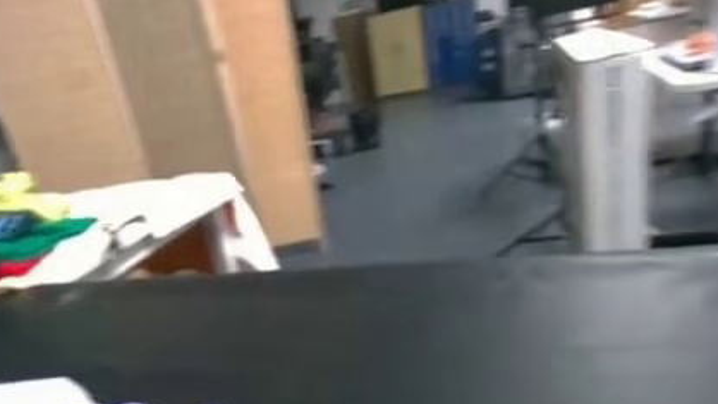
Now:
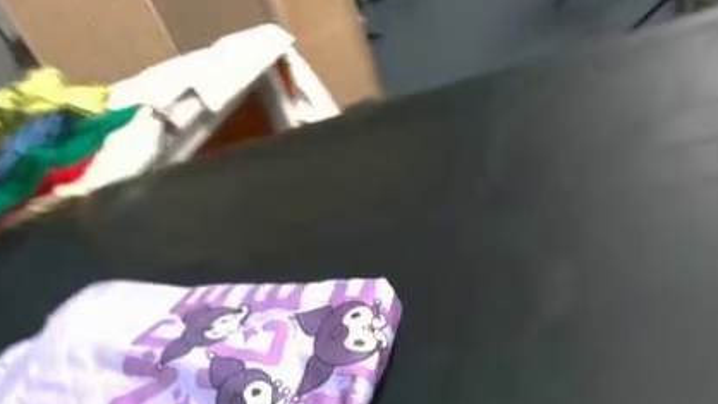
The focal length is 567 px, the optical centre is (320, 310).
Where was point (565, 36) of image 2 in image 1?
[486, 223]
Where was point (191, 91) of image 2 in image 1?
[141, 218]
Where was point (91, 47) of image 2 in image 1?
[67, 148]
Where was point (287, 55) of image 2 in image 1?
[234, 201]
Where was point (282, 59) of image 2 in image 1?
[229, 203]
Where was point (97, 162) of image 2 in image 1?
[43, 263]
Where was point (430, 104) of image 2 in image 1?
[309, 279]
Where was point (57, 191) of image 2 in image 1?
[0, 281]
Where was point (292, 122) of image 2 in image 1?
[229, 257]
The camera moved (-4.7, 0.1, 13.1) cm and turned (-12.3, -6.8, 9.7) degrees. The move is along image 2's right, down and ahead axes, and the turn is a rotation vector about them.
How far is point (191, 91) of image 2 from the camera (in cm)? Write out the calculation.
Match in image 1: (141, 218)
Lens distortion: small
Corrected for the turn = (141, 218) rotated by (12.3, 6.8, -9.7) degrees = (182, 120)
Disparity in y = 120 - 91 = 29 px
Pixels from centre = 120 - 310 = -190 px
Depth = (focal length * move down - pixels from centre * move ahead) / disparity = (567 * 0.1 - (-190) * 13.1) / 29 = (56.7 - (-2489)) / 29 = 2545.7 / 29 = 87.8 cm
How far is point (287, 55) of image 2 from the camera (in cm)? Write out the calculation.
Match in image 1: (234, 201)
Lens distortion: small
Corrected for the turn = (234, 201) rotated by (12.3, 6.8, -9.7) degrees = (270, 82)
Disparity in y = 82 - 55 = 27 px
Pixels from centre = 82 - 310 = -228 px
Depth = (focal length * move down - pixels from centre * move ahead) / disparity = (567 * 0.1 - (-228) * 13.1) / 27 = (56.7 - (-2986.8)) / 27 = 3043.5 / 27 = 112.7 cm
